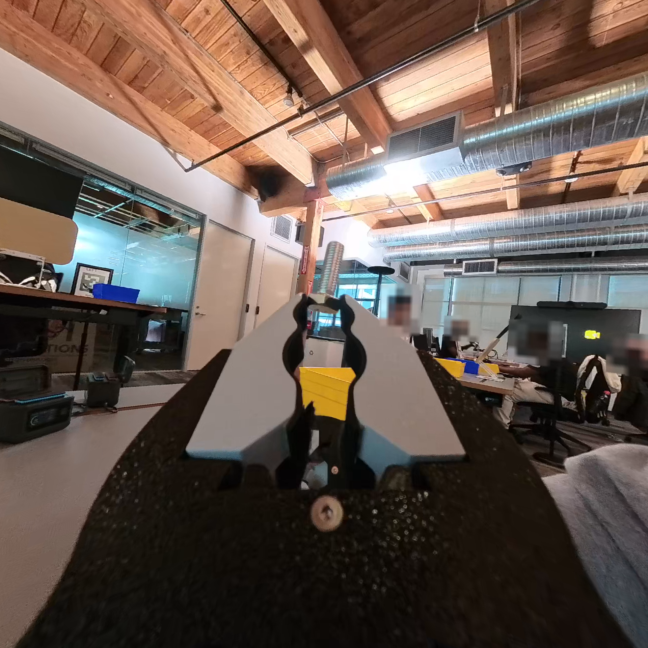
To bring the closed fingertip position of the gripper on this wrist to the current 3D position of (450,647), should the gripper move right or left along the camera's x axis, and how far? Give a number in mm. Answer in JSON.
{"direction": "right", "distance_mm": 17}

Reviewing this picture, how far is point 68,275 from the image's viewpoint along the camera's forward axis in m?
2.934

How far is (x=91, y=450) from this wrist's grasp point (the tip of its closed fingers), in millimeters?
416

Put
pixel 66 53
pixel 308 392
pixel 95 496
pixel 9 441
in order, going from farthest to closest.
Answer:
pixel 66 53, pixel 308 392, pixel 9 441, pixel 95 496

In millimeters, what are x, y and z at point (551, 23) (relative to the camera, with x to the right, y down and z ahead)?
(1762, -2326, 2104)

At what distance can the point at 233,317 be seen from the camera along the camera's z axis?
4.806 metres

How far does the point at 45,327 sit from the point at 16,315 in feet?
0.394

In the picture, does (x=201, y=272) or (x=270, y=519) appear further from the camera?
(x=201, y=272)

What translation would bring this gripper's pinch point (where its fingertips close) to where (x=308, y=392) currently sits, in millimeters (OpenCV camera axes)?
(-38, 181, 505)

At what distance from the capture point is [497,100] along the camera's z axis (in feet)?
7.854

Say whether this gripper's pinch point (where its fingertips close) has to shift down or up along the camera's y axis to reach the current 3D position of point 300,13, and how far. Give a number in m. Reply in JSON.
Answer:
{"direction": "up", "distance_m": 2.266}

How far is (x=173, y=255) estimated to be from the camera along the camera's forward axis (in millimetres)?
3963

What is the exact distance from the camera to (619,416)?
3.278 metres

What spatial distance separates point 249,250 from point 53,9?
10.247 feet

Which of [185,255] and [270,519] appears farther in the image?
[185,255]

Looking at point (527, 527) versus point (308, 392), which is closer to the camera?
point (527, 527)

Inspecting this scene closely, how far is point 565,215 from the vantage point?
149.27 inches

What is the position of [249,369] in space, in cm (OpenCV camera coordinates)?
(-2.4, 1.4, 8.6)

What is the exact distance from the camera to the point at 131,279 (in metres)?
3.552

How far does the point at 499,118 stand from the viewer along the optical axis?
2255mm

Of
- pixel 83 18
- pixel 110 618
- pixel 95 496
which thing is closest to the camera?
pixel 110 618

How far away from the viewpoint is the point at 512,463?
6.2 centimetres

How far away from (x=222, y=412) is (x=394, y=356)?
0.056 meters

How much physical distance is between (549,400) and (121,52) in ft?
18.117

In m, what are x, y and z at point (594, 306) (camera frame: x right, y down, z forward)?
(4.440, -0.285, 4.457)

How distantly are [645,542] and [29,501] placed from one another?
472 mm

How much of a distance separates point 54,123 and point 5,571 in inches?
170.01
